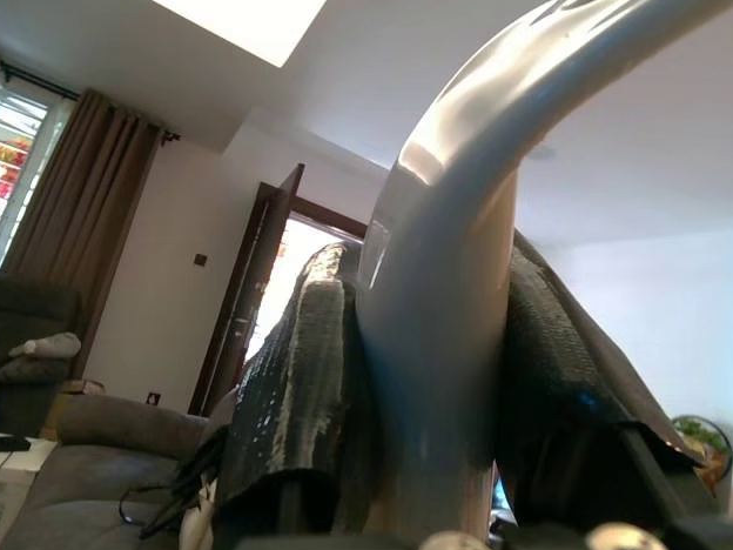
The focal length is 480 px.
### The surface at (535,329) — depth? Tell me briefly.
The distance from the camera to the surface at (535,329) is 6.1 centimetres.

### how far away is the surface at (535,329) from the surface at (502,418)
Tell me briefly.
Measured in 3D, the distance from the surface at (502,418) to the surface at (535,329) is 1.3 centimetres.

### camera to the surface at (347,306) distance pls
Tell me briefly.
Measured from the camera, the surface at (347,306) is 6.8 centimetres away.

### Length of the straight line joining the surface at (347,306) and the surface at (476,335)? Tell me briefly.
distance from the surface at (347,306) to the surface at (476,335) is roughly 1.8 centimetres

